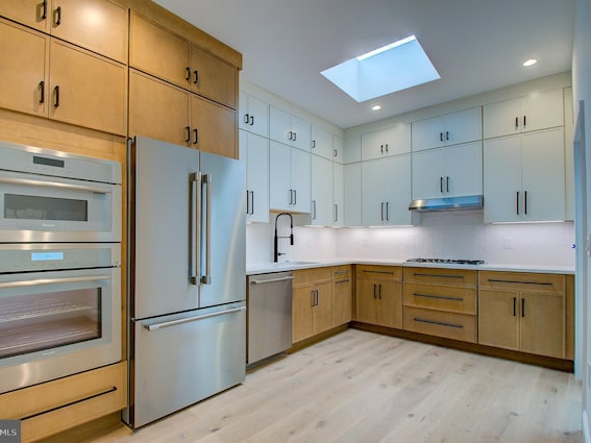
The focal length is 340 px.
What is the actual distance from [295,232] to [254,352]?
1.90 metres

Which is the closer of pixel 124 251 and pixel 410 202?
pixel 124 251

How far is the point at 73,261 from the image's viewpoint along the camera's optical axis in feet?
6.25

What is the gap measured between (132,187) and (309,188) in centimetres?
257

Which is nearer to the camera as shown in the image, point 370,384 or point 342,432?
point 342,432

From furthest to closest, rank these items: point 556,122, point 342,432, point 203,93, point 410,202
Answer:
point 410,202 > point 556,122 > point 203,93 > point 342,432

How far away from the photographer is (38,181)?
69.9 inches

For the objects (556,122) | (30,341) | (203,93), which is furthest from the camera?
(556,122)

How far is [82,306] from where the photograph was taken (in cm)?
201

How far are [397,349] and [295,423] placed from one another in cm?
187

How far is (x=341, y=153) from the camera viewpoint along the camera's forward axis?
16.7ft

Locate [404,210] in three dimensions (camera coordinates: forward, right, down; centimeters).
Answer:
(452, 142, -15)

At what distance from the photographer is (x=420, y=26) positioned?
266 cm

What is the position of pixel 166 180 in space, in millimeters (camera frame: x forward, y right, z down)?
(2298, -880, -277)

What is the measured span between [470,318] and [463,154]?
72.9 inches

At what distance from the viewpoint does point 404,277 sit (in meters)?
4.09

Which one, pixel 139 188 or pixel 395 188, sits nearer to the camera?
pixel 139 188

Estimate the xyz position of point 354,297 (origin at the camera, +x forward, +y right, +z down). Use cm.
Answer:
(447, 77, 98)

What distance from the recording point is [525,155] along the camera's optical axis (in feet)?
12.1

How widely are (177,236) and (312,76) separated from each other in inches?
84.9

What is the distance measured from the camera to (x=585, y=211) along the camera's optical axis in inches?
97.4

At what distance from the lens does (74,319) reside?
1.98 metres

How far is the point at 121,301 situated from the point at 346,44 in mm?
2630
